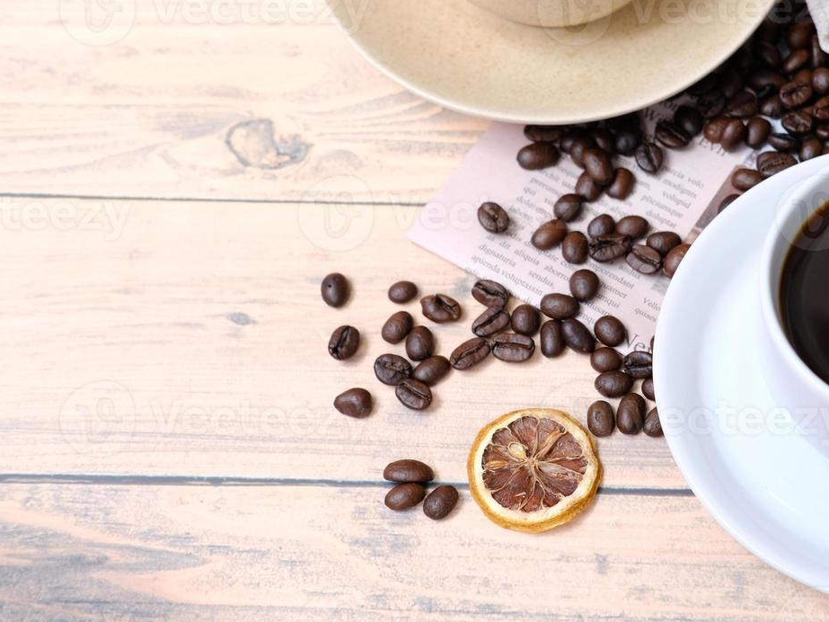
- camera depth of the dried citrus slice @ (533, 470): 19.2 in
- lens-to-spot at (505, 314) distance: 20.2 in
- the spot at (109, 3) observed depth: 22.6 in
